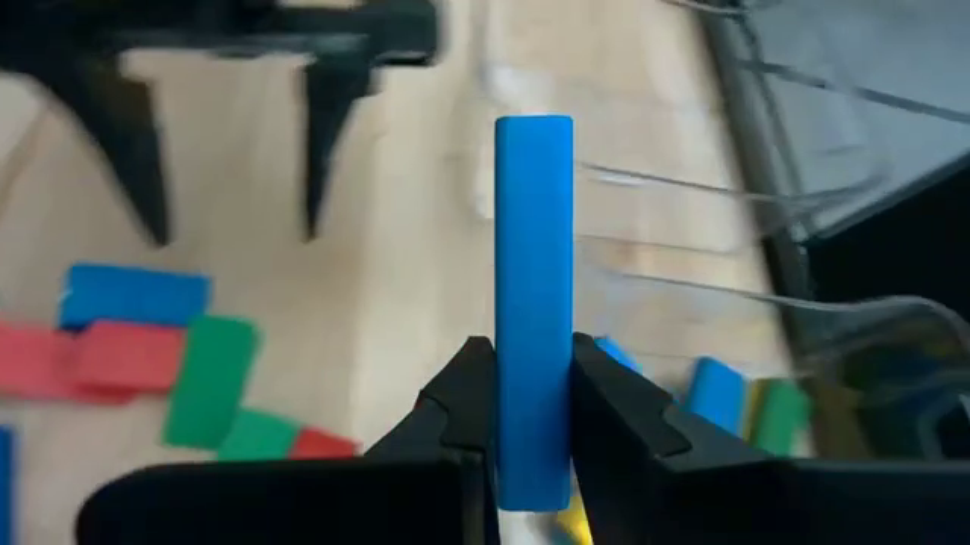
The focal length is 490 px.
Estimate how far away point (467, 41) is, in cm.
40.5
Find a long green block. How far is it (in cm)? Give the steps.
Position in the image: (223, 338)
Edge pixels: (195, 446), (228, 318)
Size in pixels = √((228 − 195)² + (446 − 318)²) = 132 px
Real size ≈ 6.2 cm
Depth = focal length × real size / size in pixels = 490 × 6.2 / 132 = 23.0 cm
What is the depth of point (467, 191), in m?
0.343
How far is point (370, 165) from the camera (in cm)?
33.0
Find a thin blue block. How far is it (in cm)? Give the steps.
Position in the image: (534, 138)
Edge pixels: (534, 117), (534, 510)
Size in pixels = 510 − 117 = 393 px
Real size ≈ 7.0 cm
Depth = focal length × real size / size in pixels = 490 × 7.0 / 393 = 8.7 cm
